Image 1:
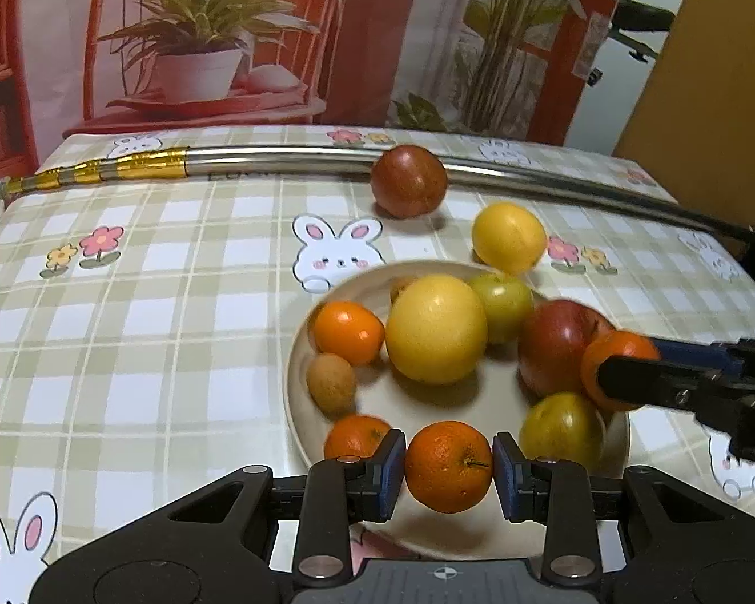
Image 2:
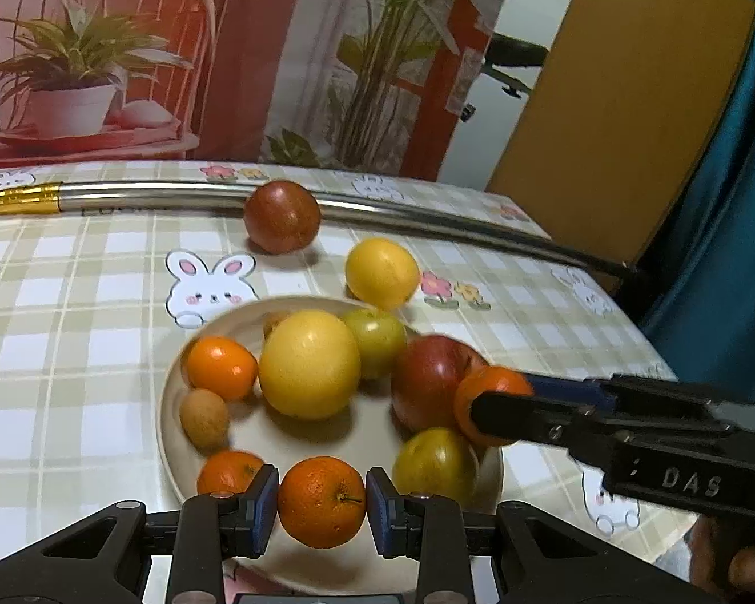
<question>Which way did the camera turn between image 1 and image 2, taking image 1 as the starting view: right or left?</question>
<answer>right</answer>
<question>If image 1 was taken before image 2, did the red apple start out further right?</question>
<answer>yes</answer>
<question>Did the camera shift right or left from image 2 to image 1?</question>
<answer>left</answer>
